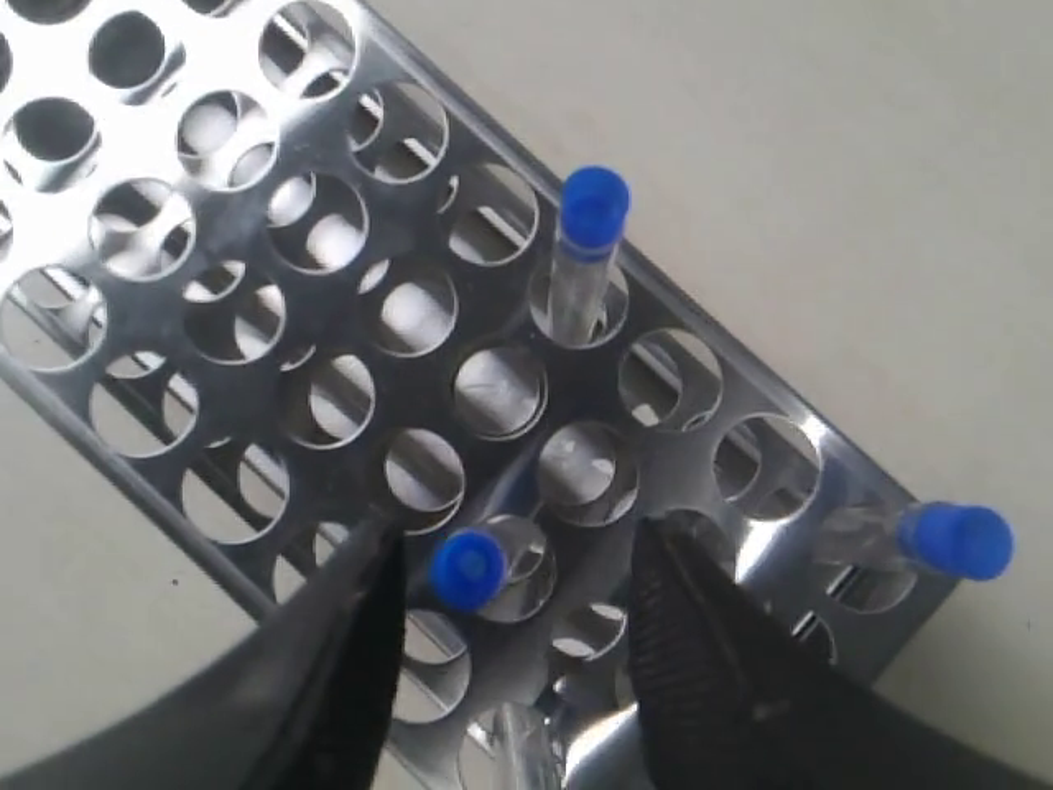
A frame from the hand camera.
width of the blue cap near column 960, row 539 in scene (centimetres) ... 1.1
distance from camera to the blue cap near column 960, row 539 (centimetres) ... 12.9
